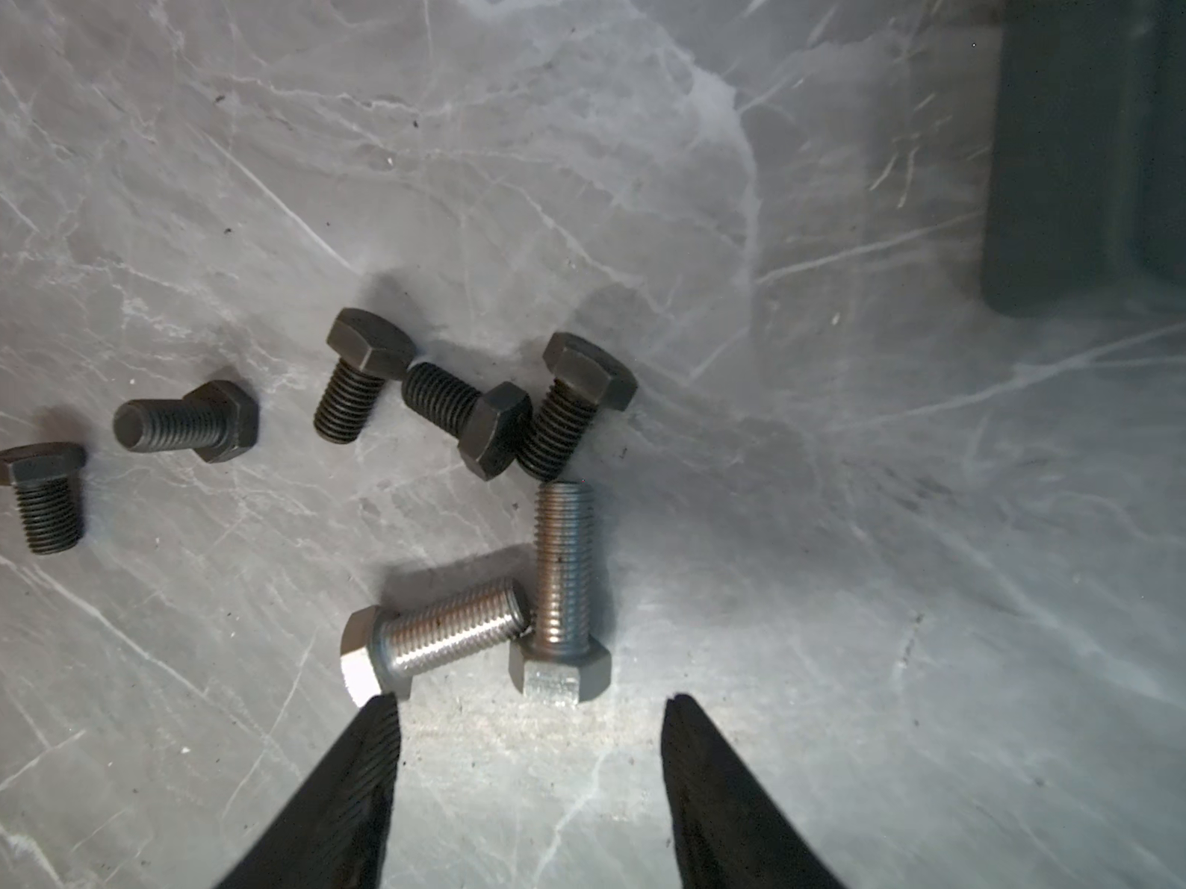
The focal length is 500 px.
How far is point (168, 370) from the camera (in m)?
0.169
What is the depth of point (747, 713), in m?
0.133
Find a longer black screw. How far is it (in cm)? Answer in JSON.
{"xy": [593, 384], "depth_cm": 11.6}
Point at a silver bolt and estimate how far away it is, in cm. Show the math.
Position in the image: (393, 648)
Endpoints: (341, 662), (529, 621)
Span in the image = √((529 - 341)² + (662 - 621)²) = 192 px
Actual span ≈ 5.1 cm
Depth = focal length · actual span / span in the image = 500 · 5.1 / 192 = 13.3 cm
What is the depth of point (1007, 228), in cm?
11.2
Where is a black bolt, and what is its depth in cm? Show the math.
Position in the image: (35, 468)
Endpoints: (34, 444), (34, 553)
Span in the image = 553 - 444 = 109 px
Actual span ≈ 3.6 cm
Depth = focal length · actual span / span in the image = 500 · 3.6 / 109 = 16.5 cm
